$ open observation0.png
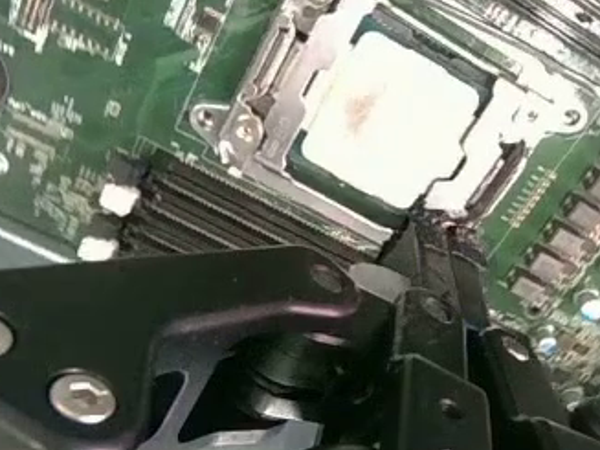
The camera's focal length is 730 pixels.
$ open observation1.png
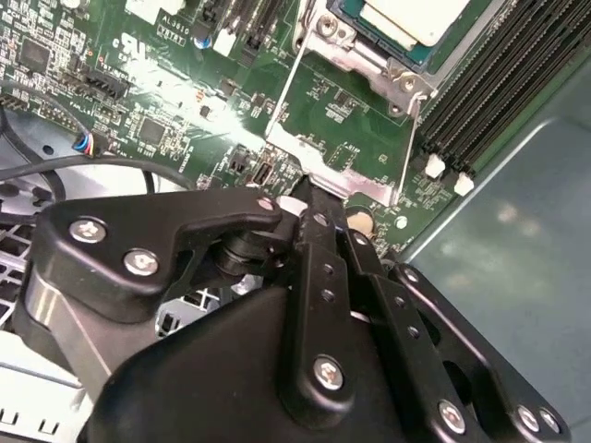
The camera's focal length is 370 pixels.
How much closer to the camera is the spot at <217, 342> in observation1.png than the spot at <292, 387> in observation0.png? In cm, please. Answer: 4.2
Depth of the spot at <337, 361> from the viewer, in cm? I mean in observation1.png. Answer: 6.6
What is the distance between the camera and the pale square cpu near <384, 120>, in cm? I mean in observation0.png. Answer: 21.2
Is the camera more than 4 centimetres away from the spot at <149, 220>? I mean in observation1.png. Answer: yes
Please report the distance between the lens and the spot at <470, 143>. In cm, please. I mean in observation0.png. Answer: 21.2
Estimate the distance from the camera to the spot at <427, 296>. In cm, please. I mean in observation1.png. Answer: 11.2
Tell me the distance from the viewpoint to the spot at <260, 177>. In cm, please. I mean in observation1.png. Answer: 19.8
